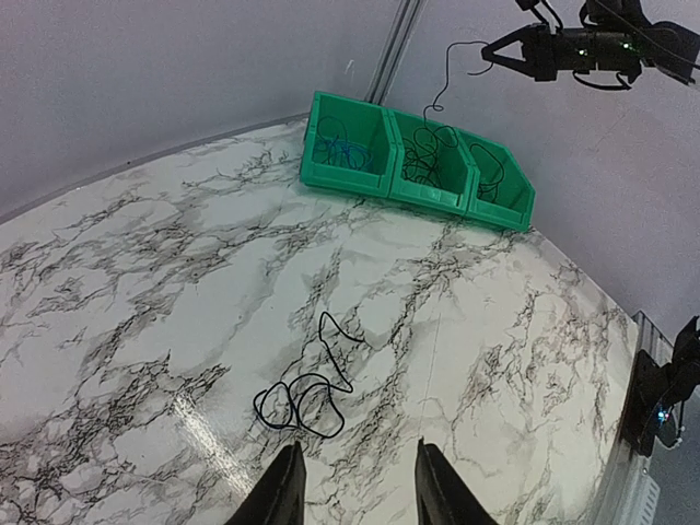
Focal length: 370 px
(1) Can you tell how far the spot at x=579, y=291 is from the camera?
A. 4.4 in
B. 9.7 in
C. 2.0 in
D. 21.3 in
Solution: D.
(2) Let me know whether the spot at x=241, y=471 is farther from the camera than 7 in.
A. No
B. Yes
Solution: B.
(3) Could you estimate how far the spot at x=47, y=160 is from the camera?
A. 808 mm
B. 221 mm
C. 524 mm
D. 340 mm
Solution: D.
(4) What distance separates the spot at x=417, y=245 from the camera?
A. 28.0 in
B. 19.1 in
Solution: B.
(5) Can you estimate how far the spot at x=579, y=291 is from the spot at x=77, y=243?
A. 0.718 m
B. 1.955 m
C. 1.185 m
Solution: A.
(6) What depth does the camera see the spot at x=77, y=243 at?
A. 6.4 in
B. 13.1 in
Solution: B.
